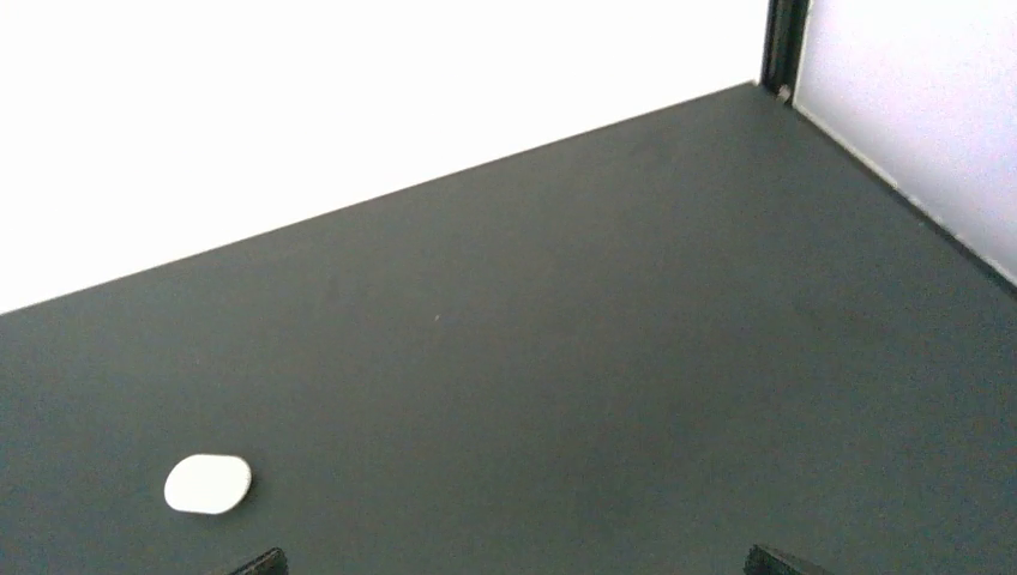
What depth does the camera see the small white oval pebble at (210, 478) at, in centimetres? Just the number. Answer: 37.5
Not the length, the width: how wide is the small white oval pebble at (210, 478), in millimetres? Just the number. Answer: 42
